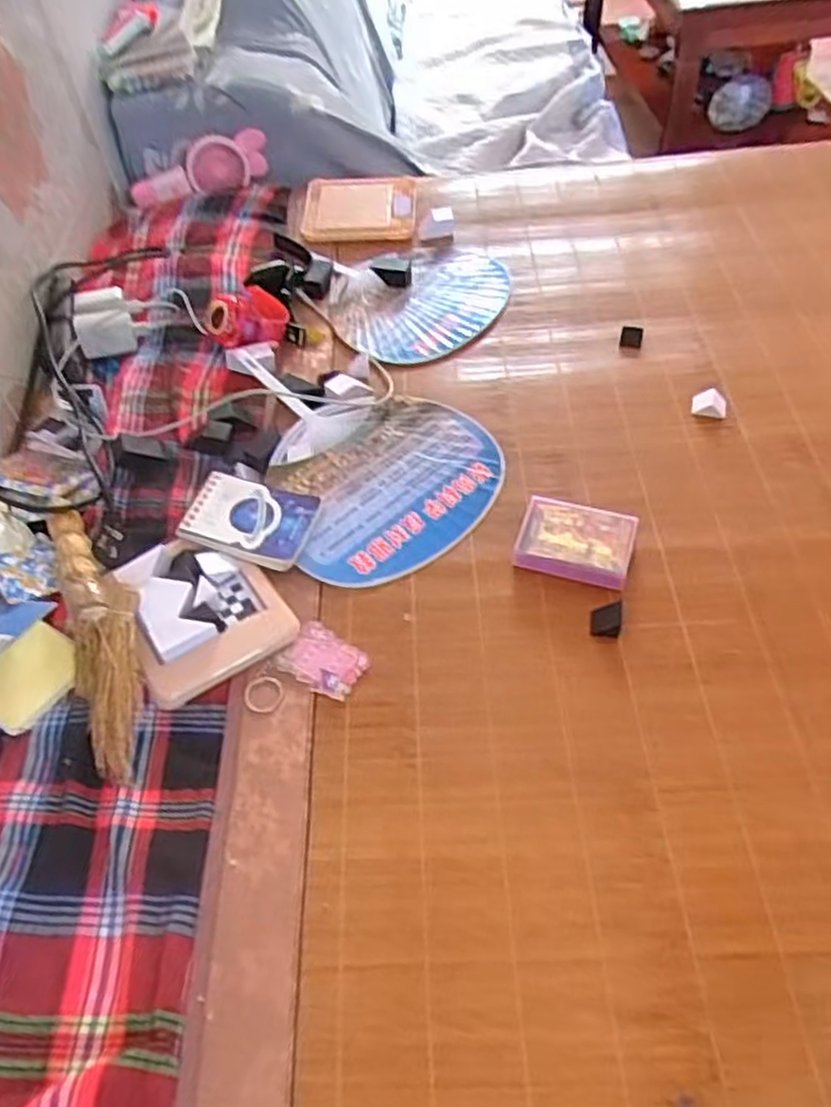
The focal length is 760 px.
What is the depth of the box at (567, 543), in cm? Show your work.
Edges: (519, 530), (633, 555)
Physical span ≈ 10.1 cm
Span in the image = √((633 - 519)² + (555 - 530)²) = 117 px
Distance = focal length × physical span / span in the image = 760 × 10.1 / 117 = 65.6 cm
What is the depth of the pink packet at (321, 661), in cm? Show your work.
Edges: (287, 647), (352, 690)
Physical span ≈ 6.3 cm
Span in the image = √((352 - 287)² + (690 - 647)²) = 78 px
Distance = focal length × physical span / span in the image = 760 × 6.3 / 78 = 61.4 cm
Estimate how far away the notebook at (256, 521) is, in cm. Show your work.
Edges: (193, 500), (307, 537)
Physical span ≈ 10.7 cm
Span in the image = √((307 - 193)² + (537 - 500)²) = 120 px
Distance = focal length × physical span / span in the image = 760 × 10.7 / 120 = 67.8 cm
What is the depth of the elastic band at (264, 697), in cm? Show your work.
Edges: (243, 694), (285, 694)
Physical span ≈ 3.2 cm
Span in the image = 285 - 243 = 42 px
Distance = focal length × physical span / span in the image = 760 × 3.2 / 42 = 57.9 cm
